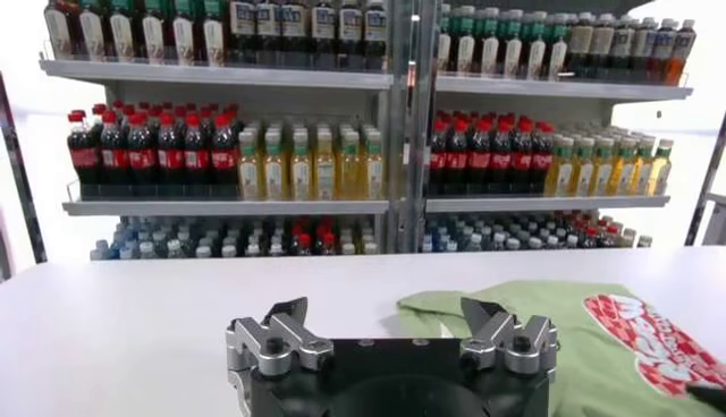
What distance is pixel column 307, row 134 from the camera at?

1.107m.

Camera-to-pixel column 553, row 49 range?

1.114m.

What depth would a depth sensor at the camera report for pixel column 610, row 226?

1.299m.

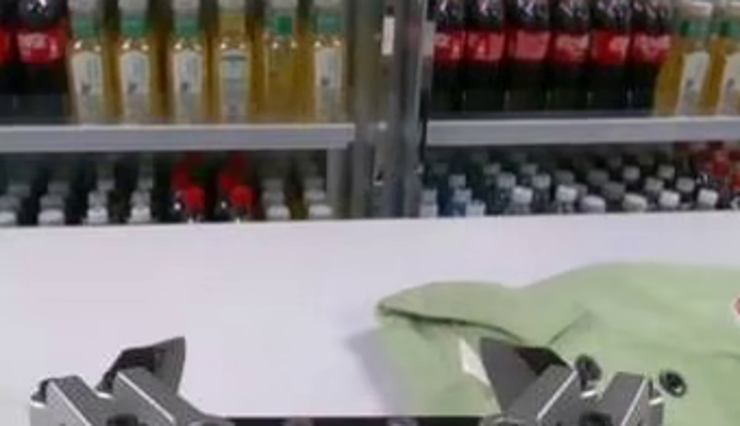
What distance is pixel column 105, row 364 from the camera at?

0.411m.

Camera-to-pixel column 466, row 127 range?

1.161m.

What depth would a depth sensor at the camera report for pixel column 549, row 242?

0.610m.

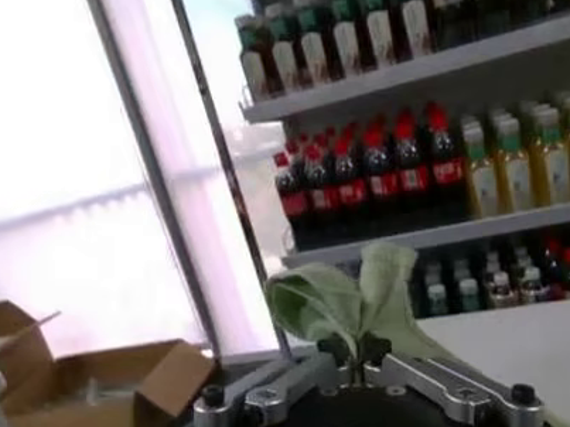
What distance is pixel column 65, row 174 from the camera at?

2.053m.

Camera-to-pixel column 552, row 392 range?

0.363m.

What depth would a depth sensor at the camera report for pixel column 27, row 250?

2.224m.

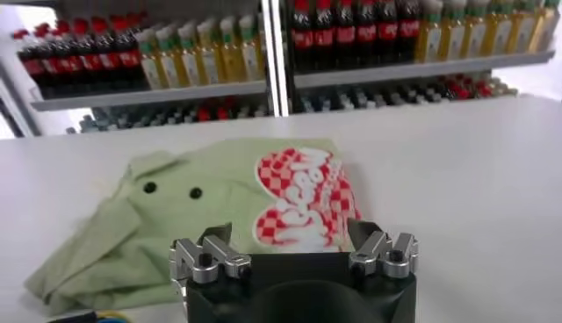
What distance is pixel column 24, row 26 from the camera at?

1.537m.

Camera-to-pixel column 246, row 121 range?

0.541m.

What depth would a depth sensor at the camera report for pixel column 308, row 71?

1.033m.

